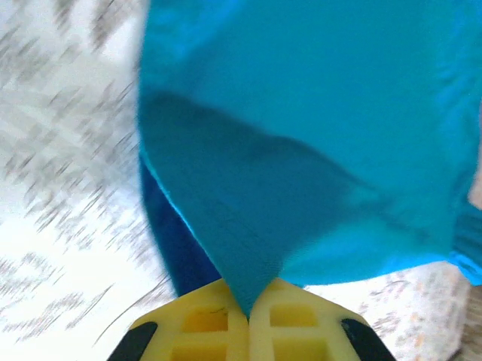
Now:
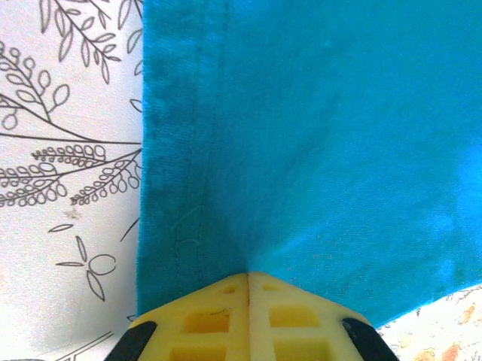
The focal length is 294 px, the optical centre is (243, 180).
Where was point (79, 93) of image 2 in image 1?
[73, 267]
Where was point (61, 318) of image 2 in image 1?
out of view
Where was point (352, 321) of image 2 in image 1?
on the gripper
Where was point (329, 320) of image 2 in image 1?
on the gripper
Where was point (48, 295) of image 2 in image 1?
out of view
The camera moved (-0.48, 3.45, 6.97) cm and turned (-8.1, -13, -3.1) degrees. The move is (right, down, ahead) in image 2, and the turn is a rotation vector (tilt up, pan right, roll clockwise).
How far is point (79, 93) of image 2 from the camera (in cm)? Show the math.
Same point in image 1: (73, 267)
Lens distortion: small
Corrected for the turn = (73, 267) rotated by (8.1, 13, 3.1) degrees = (153, 211)
Disparity in y = 211 - 93 = 118 px
Pixels from centre = 211 - 180 = 31 px
Depth = (focal length * move down - pixels from centre * move ahead) / disparity = (294 * 3.45 - 31 * 6.97) / 118 = (1014.3 - 216.07) / 118 = 798.23 / 118 = 6.8 cm
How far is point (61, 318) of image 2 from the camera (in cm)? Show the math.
Same point in image 1: out of view, so can't triangulate
Estimated depth: about 7.8 cm
